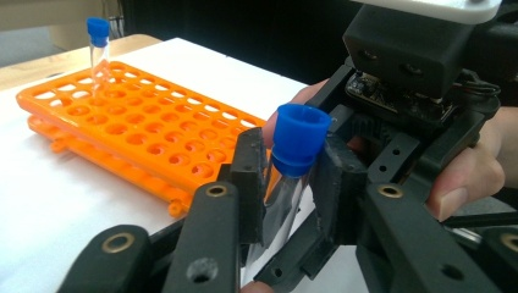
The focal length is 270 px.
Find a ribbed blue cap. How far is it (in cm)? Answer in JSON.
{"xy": [303, 125], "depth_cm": 8.2}
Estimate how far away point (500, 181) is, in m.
0.116
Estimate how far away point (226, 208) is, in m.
0.064
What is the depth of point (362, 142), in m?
0.152
